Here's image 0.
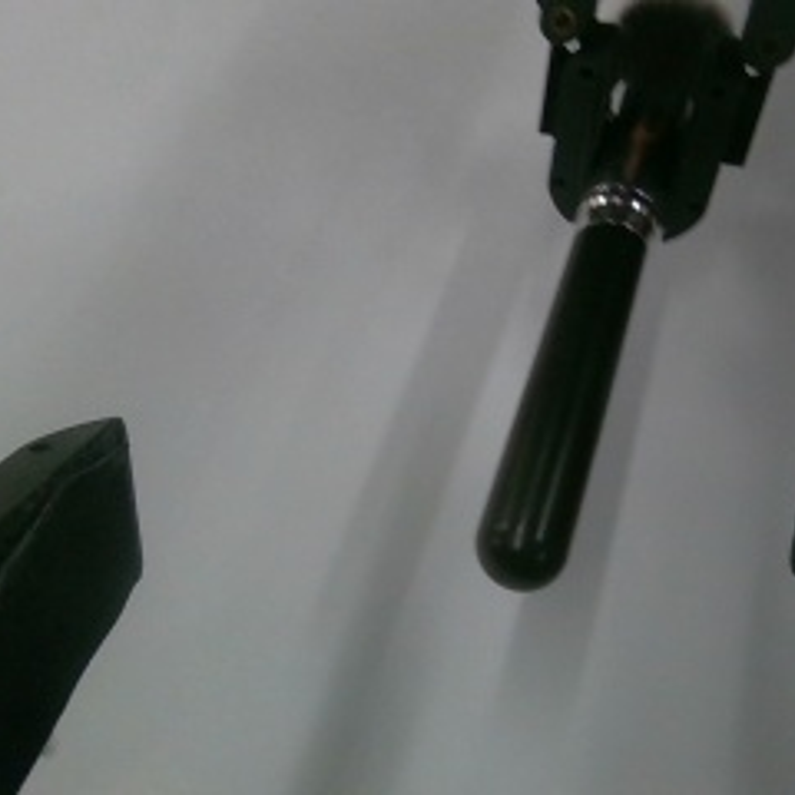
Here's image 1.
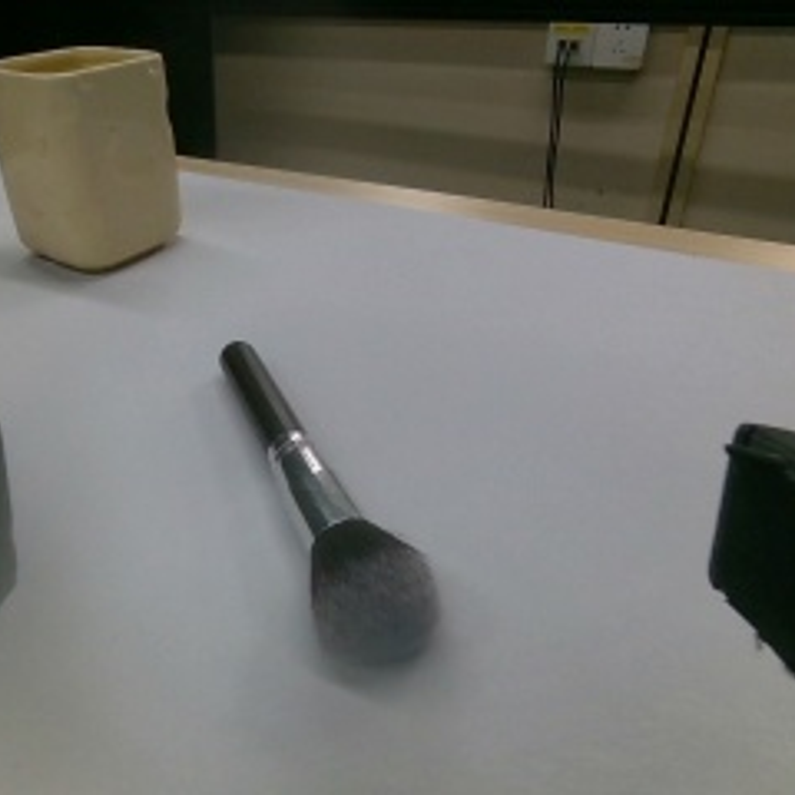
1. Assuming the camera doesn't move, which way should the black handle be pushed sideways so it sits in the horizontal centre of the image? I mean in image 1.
right
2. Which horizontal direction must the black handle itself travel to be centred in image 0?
left
